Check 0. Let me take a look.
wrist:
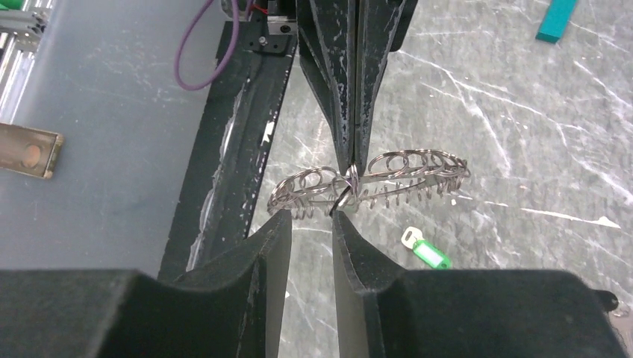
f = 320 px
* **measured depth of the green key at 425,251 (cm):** 39.0
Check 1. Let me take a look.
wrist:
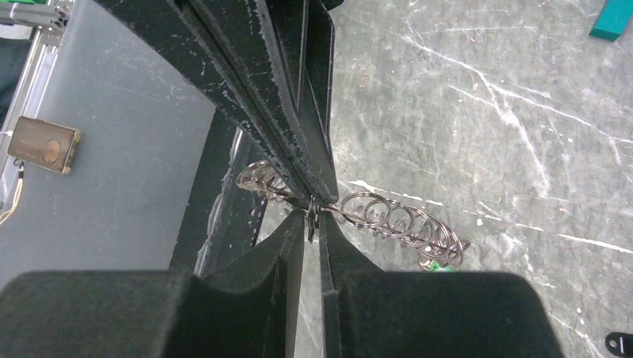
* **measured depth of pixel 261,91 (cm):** 9.9
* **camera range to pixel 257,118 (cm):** 10.6
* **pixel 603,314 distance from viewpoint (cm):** 31.3
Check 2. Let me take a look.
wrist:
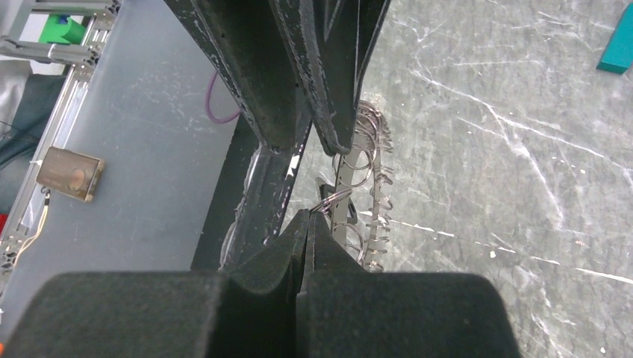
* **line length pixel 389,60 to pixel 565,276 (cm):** 32.6
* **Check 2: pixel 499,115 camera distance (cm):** 38.1
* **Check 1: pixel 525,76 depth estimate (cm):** 36.5
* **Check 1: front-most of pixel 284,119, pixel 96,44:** pixel 284,119
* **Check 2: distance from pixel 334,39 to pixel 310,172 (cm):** 34.9
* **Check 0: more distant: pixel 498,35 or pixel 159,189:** pixel 159,189
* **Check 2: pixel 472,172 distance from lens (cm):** 37.7
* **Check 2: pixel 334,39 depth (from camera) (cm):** 9.9
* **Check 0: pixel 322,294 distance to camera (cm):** 41.6
